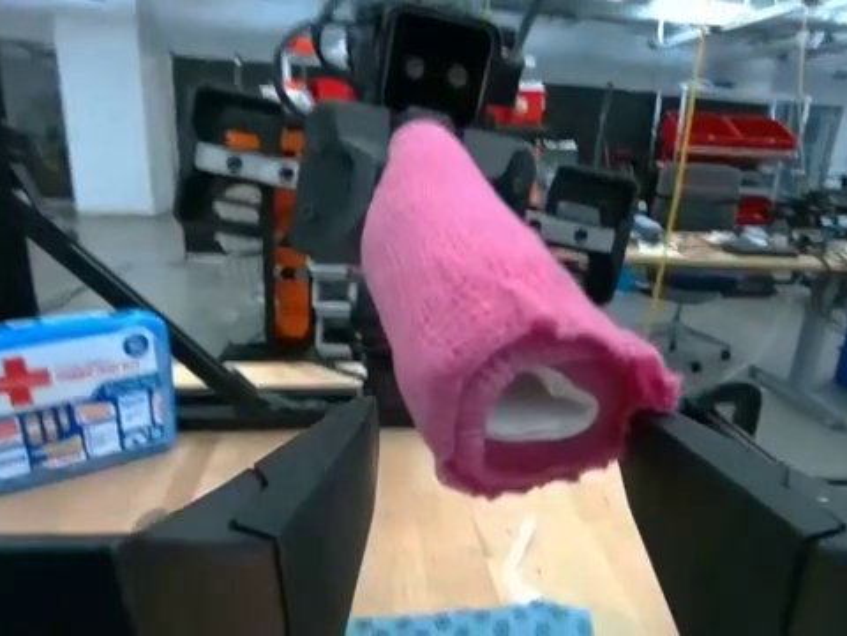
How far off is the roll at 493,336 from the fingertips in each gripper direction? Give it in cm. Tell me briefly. 0.3 centimeters left, 2.3 centimeters up and 1.3 centimeters back.
